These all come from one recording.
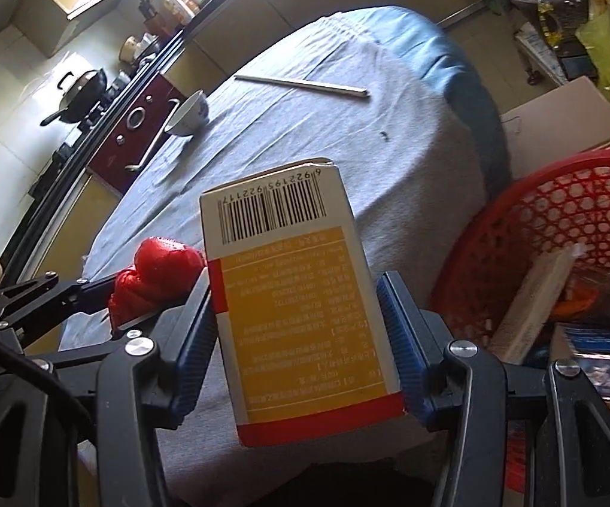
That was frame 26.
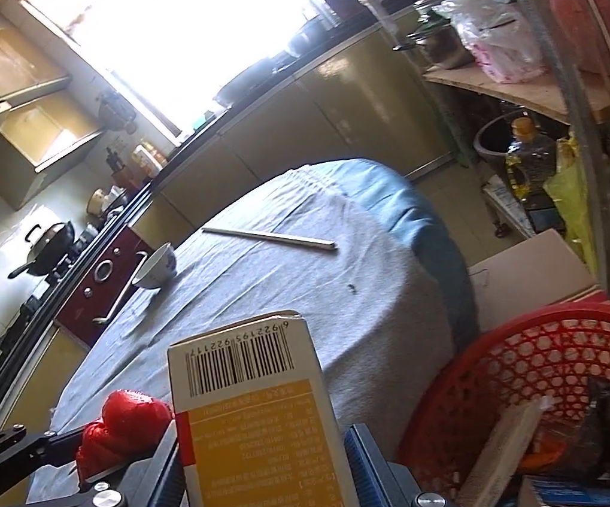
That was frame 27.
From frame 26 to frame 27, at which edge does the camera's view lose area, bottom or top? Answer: bottom
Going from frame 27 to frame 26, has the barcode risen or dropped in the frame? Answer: risen
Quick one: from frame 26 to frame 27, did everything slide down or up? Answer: down
